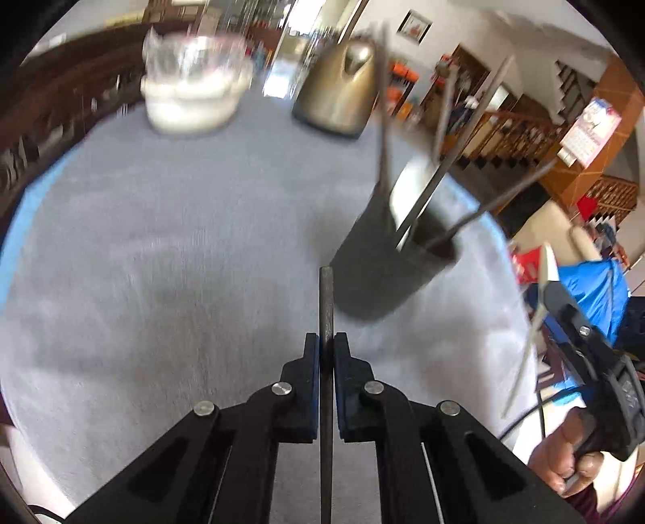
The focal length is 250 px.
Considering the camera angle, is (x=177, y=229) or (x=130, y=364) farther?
(x=177, y=229)

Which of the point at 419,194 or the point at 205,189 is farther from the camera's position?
the point at 205,189

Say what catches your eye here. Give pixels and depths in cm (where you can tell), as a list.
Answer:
- black holder (387, 278)
- dark chopstick (325, 298): 12.3 cm

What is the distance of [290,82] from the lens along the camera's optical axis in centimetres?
252.5

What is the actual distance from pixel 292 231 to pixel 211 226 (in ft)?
0.274

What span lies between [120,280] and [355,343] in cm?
21.1

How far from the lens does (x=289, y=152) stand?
0.339 m

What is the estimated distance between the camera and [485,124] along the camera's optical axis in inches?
82.03

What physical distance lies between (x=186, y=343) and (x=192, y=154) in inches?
9.80

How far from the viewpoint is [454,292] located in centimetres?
30.1

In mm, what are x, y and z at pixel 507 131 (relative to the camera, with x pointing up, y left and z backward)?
(1882, -2390, -2096)

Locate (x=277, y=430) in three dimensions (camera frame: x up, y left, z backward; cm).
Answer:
(-4.8, 1.4, -6.6)

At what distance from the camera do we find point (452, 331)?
0.259 metres

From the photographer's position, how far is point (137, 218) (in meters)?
0.190

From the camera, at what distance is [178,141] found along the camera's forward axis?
0.272 metres

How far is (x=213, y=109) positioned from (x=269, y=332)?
1.019 ft

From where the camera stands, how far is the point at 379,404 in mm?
70

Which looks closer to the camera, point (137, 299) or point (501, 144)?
point (137, 299)
